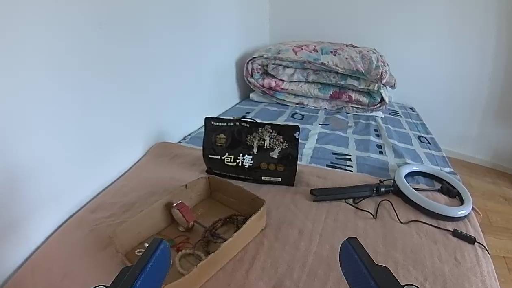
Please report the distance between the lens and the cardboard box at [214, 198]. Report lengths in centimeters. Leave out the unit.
55.9

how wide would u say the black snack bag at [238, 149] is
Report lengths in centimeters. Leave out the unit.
14.8

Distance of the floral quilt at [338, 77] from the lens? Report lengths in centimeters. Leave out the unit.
107.4

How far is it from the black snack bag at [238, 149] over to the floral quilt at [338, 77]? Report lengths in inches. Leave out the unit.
29.5

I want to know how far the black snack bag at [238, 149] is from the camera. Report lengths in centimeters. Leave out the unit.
60.1

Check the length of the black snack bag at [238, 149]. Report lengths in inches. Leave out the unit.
9.2

